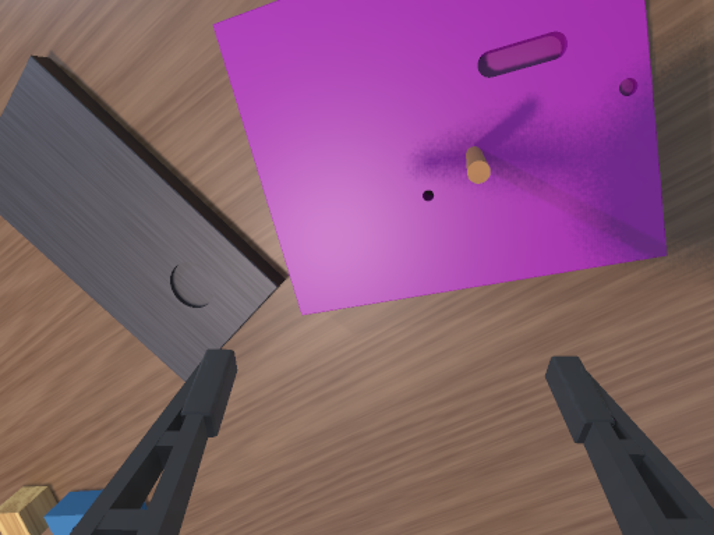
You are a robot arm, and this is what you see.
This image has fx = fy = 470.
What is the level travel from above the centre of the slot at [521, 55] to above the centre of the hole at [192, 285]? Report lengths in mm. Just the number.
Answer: 210
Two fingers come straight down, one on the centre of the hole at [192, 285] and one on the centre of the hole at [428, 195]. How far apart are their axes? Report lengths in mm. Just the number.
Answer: 148
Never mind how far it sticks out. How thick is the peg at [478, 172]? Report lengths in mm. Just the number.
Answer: 7
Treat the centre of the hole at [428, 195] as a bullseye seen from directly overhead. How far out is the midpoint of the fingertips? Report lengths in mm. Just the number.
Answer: 23
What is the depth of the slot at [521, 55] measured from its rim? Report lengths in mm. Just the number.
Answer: 13
